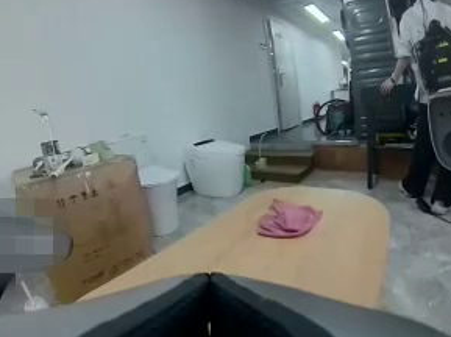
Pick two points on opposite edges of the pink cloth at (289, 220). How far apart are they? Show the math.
Real size ≈ 15.8 cm
Opposite edges: (262, 217), (317, 224)
Size in pixels = √((317 − 262)² + (224 − 217)²) = 55 px
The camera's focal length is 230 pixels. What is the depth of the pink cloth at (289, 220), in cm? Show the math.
Depth = focal length × real size / size in pixels = 230 × 15.8 / 55 = 66.1 cm
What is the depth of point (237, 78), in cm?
301.3
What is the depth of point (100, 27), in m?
1.678
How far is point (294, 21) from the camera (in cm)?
438.2
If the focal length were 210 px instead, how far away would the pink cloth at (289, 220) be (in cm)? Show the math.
Depth = focal length × real size / size in pixels = 210 × 15.8 / 55 = 60.3 cm
